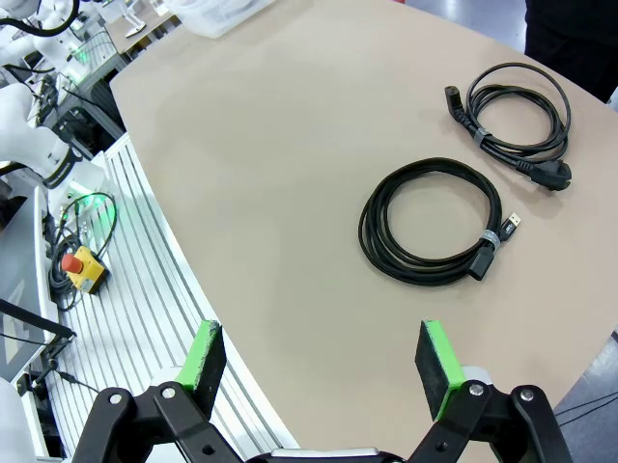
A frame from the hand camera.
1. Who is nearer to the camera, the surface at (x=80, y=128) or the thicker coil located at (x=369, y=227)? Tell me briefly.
The thicker coil located at (x=369, y=227), it seems.
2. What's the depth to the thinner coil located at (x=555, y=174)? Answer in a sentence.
It's roughly 30.6 cm from the lens.
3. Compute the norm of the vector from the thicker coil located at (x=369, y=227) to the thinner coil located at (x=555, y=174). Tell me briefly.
Approximately 21.9 cm.
